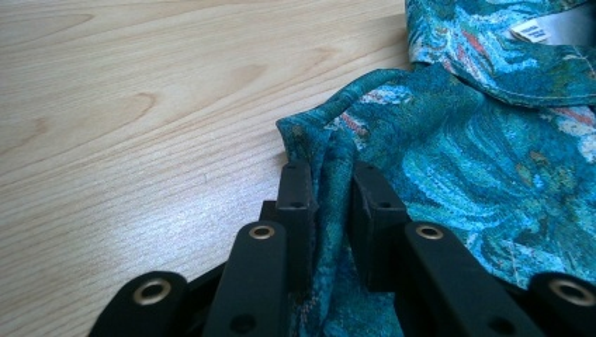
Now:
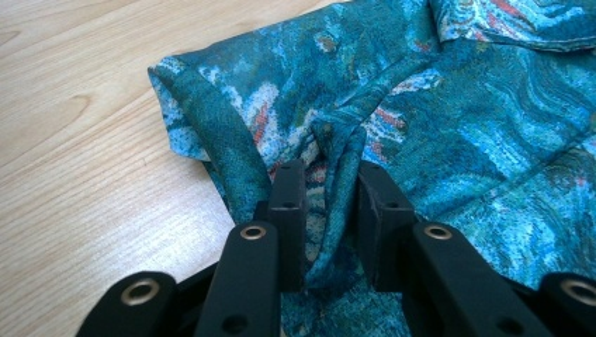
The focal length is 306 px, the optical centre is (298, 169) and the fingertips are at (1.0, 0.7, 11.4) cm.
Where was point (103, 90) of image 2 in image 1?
[170, 92]
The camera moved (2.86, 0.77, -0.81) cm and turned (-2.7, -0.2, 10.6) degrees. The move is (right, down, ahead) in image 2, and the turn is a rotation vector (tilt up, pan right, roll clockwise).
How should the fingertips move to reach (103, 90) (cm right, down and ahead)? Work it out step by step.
In image 1: (170, 92)
Lens distortion: small
Without the rotation = (170, 92) rotated by (2.7, 0.2, -10.6) degrees = (156, 102)
Parallax in x = 156 - 103 = 53 px
Pixels from centre = 156 - 298 = -142 px
Depth = (focal length * move right - pixels from centre * move ahead) / parallax = (306 * 2.86 - (-142) * (-0.81)) / 53 = (875.16 - 115.02) / 53 = 760.14 / 53 = 14.3 cm
Right of the camera = (x - centre x) * depth / focal length = (103 - 298) * 14.3 / 306 = -9.1 cm
Down from the camera = (y - centre y) * depth / focal length = (90 - 169) * 14.3 / 306 = -3.7 cm
Offset = (right, down, depth) - fingertips = (-9.1, -3.7, 14.3) - (1.0, 0.7, 11.4) = (-10.1, -4.4, 2.9) cm
Would closing now pinch that exact spot? no
